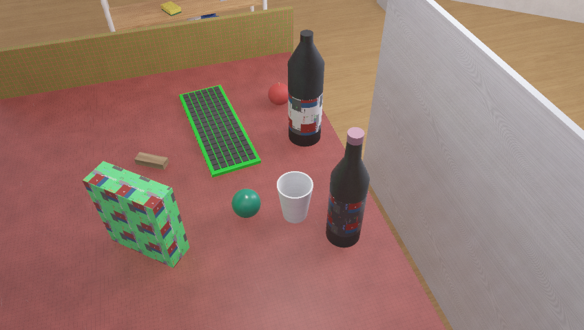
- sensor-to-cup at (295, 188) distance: 102.4 cm
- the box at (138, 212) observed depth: 83.4 cm
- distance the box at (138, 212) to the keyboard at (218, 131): 43.3 cm
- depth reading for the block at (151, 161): 113.8 cm
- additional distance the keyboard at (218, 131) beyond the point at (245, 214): 22.3 cm
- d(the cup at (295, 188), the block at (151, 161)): 38.6 cm
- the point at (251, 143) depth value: 119.2 cm
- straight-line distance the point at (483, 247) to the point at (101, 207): 102.5 cm
